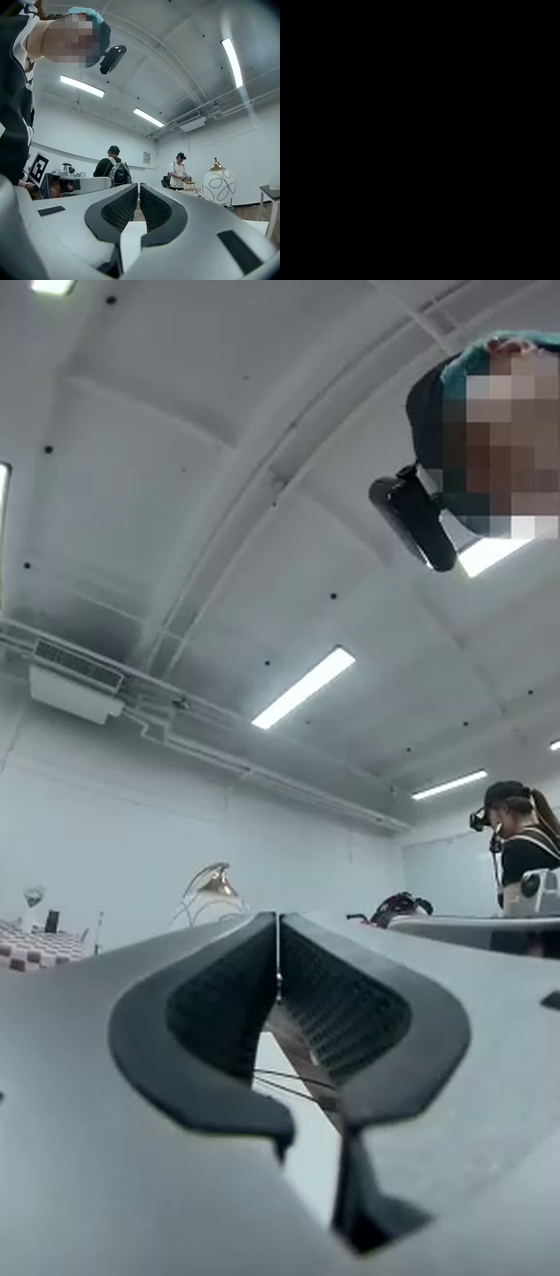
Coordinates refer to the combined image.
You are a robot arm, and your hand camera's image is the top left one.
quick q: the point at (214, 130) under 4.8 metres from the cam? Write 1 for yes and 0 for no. 1
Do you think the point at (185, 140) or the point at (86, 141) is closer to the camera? the point at (86, 141)
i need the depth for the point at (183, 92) 2.30 metres
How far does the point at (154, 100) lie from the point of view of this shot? 2.68 metres
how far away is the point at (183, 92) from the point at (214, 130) 1.74 metres
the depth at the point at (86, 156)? 2.53 metres
